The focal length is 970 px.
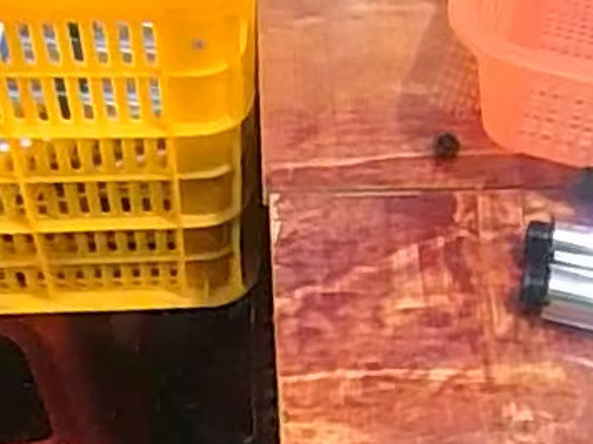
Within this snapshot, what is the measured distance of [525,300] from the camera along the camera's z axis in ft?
1.53

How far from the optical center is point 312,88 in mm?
569

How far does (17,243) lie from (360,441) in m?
0.37

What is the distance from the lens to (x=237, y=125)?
62.3 centimetres

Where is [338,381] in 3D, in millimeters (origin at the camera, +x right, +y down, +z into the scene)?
(20, 72, 439)

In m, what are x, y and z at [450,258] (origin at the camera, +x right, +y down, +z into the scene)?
(0.079, 0.019, 0.488)

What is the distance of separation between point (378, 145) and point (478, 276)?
0.10 metres

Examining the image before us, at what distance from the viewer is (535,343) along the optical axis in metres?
0.45

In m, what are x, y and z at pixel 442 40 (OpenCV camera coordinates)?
(0.091, -0.112, 0.593)

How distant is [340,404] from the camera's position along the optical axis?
430 mm

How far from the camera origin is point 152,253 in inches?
28.15

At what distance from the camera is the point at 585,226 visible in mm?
492

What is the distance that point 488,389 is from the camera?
0.44 m

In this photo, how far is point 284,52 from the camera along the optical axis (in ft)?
1.92
